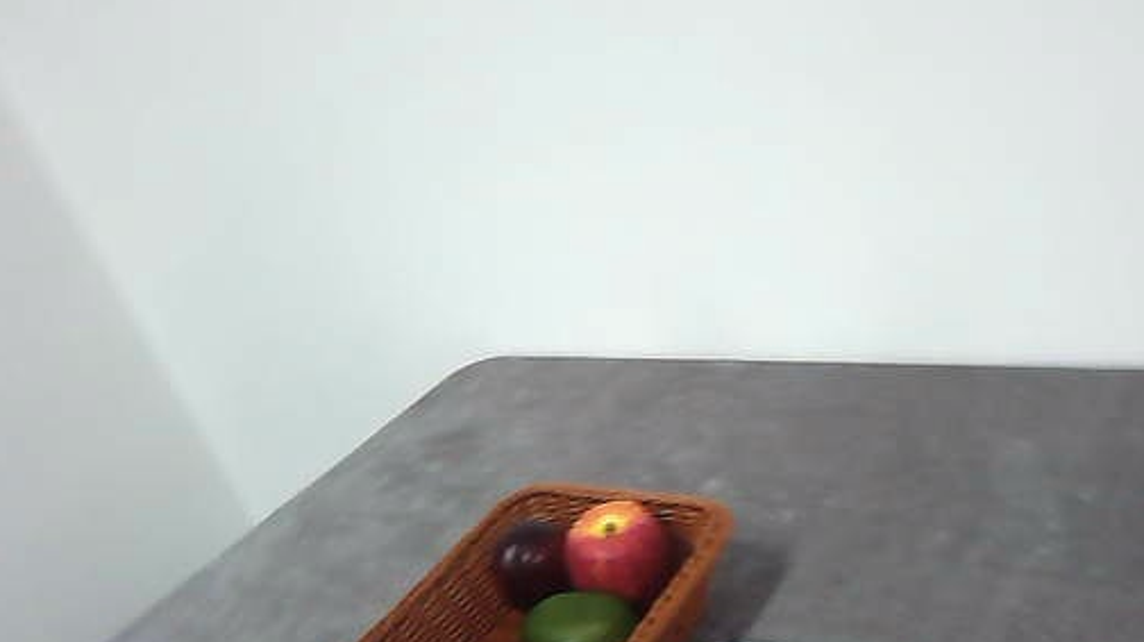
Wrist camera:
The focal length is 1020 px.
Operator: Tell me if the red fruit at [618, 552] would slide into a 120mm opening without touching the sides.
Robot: yes
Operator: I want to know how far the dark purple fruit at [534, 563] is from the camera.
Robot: 673mm
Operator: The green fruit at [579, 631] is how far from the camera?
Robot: 607mm
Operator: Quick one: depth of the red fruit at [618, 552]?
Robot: 638mm
